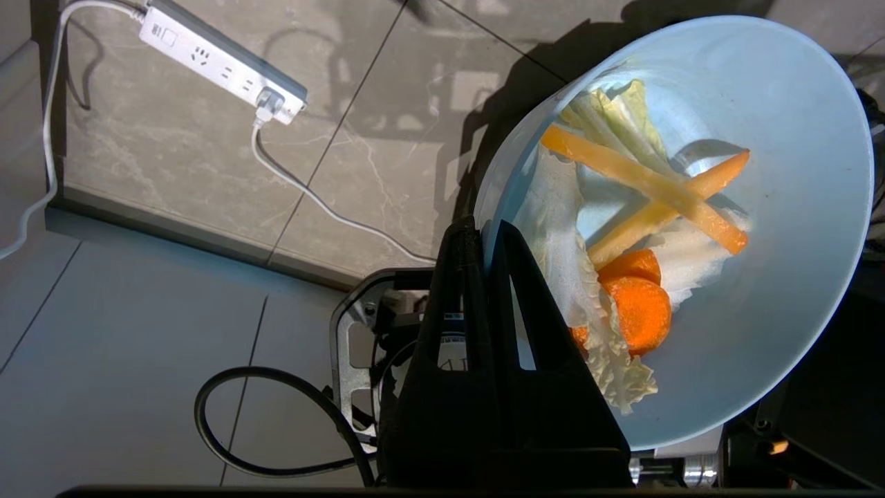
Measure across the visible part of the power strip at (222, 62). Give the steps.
Physical span ≈ 6.2 cm
Opposite edges: (211, 81), (234, 42)
Apparent span = sqrt((234 - 211)^2 + (81 - 42)^2) = 45 px
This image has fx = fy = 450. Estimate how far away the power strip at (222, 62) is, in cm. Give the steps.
Depth = focal length * physical span / apparent span = 450 * 6.2 / 45 = 62.0 cm
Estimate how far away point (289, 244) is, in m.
0.955
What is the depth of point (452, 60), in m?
0.644
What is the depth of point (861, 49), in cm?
64.2
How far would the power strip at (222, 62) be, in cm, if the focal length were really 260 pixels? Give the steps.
Depth = focal length * physical span / apparent span = 260 * 6.2 / 45 = 35.8 cm
